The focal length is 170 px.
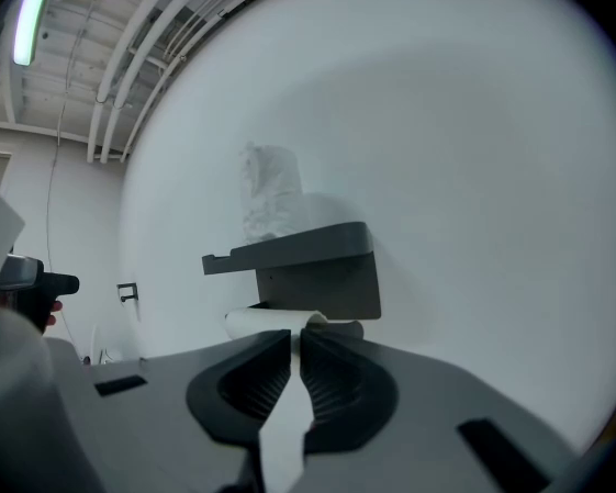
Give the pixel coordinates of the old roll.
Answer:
[258,323]

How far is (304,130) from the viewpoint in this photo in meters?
0.204

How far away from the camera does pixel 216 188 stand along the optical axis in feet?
0.929

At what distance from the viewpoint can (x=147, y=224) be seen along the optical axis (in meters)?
0.503

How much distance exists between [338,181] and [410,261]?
118mm

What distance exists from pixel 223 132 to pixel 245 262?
328 mm

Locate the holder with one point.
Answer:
(317, 260)

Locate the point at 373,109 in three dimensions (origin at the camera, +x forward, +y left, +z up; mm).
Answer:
(164, -84, 169)

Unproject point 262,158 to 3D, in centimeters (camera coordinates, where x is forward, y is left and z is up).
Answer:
(13.2, 3.9, 7.7)

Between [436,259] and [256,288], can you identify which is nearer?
[436,259]

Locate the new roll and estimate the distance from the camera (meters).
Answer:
[272, 193], 0.135 meters

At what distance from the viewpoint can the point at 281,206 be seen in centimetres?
13.5

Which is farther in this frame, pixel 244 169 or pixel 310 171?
pixel 310 171

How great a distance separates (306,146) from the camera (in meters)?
0.203

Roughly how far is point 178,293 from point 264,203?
418 millimetres

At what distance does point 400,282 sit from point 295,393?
0.238 metres

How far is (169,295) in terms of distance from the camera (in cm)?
39.1

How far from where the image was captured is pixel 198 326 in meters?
0.321

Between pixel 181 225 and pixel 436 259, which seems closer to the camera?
pixel 436 259

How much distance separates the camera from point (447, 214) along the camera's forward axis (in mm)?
139
